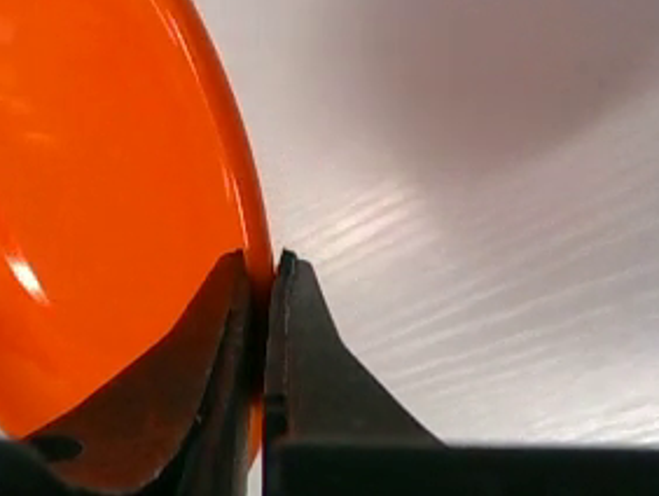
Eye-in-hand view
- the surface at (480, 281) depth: 11.2 inches.
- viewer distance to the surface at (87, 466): 2.7 inches.
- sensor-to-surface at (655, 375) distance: 10.2 inches.
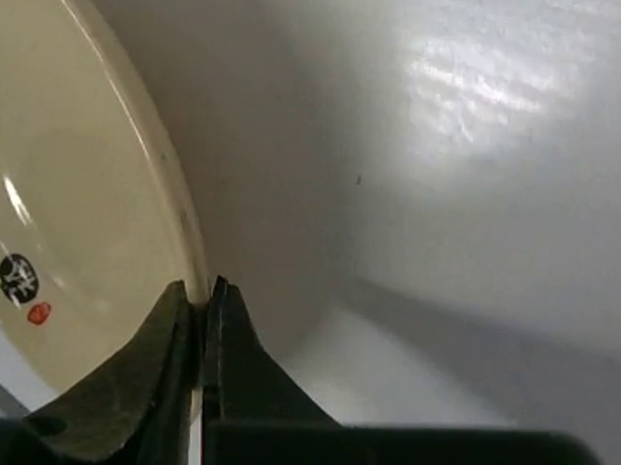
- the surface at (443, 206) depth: 5.3 inches.
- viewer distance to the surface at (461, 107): 4.9 inches.
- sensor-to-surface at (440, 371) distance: 5.8 inches.
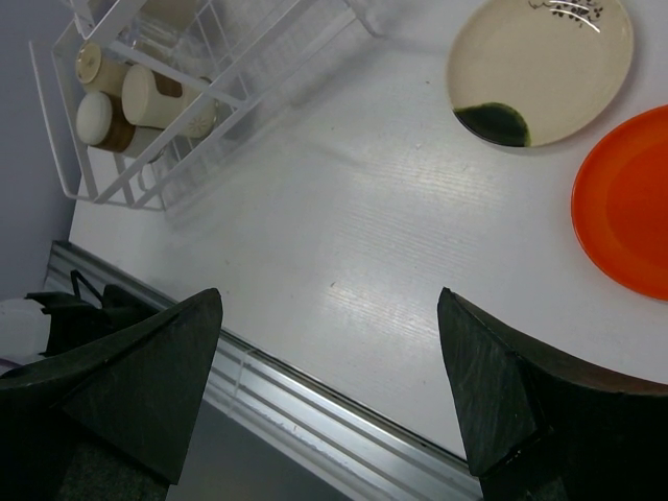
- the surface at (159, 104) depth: 17.5 inches.
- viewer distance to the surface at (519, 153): 14.8 inches.
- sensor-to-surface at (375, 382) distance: 17.2 inches.
